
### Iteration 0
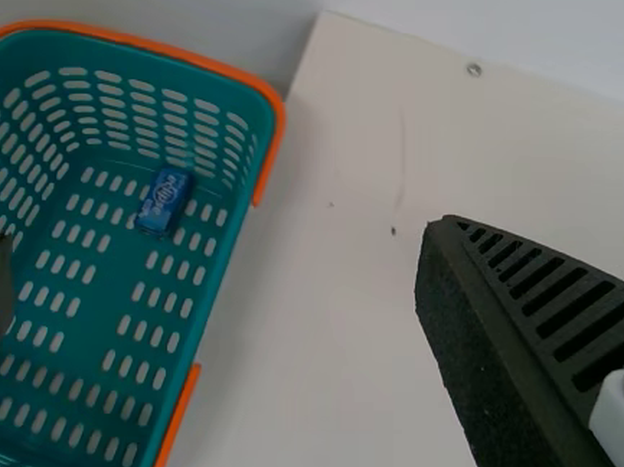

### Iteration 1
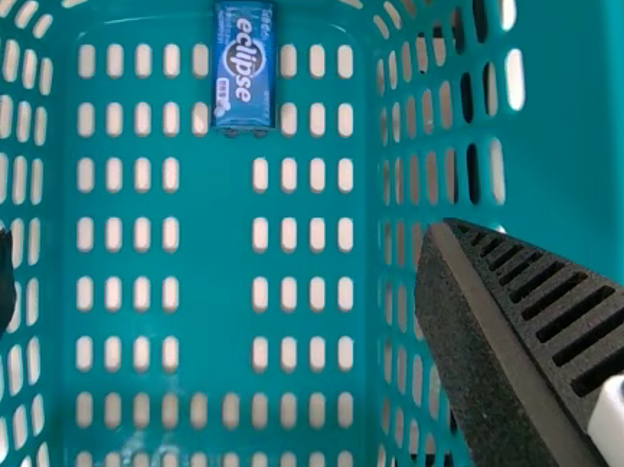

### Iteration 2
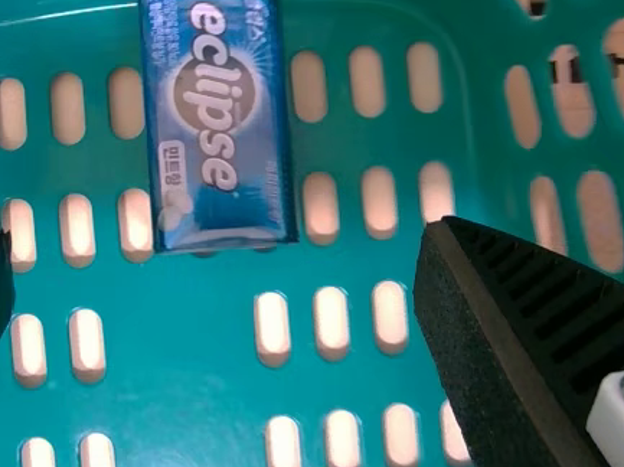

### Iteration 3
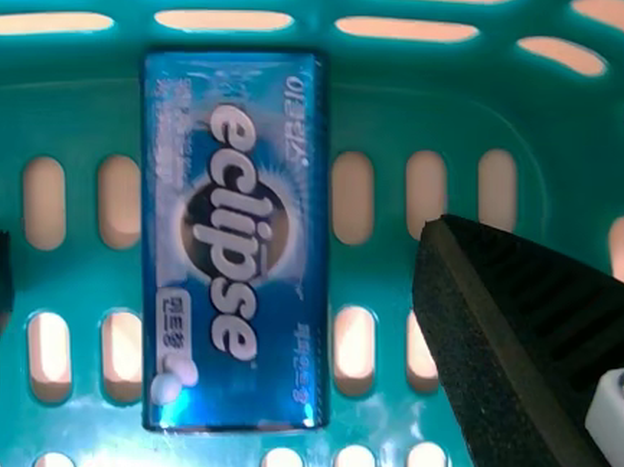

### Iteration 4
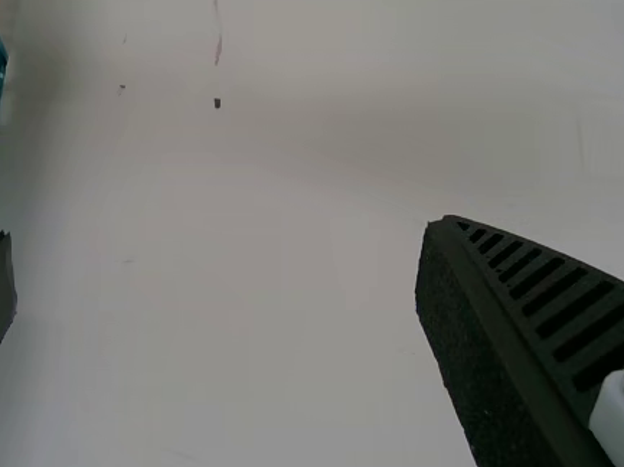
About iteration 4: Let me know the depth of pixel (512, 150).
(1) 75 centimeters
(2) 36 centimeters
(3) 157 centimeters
2
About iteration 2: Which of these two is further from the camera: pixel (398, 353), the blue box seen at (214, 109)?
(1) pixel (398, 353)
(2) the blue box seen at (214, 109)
1
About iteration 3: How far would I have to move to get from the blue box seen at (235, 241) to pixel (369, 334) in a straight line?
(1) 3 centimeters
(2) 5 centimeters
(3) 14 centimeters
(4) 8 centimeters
2
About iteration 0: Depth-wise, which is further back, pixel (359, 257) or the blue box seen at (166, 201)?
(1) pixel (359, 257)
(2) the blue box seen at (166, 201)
2
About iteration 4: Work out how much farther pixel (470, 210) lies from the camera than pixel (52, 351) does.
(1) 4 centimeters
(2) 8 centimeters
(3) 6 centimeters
3
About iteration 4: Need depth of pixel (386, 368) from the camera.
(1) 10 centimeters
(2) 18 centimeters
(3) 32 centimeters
3
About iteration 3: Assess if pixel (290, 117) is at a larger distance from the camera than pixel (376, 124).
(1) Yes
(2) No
2
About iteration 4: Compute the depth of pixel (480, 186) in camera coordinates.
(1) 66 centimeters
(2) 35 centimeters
2
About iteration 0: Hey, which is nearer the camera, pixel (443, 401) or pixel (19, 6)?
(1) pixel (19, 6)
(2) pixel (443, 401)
2
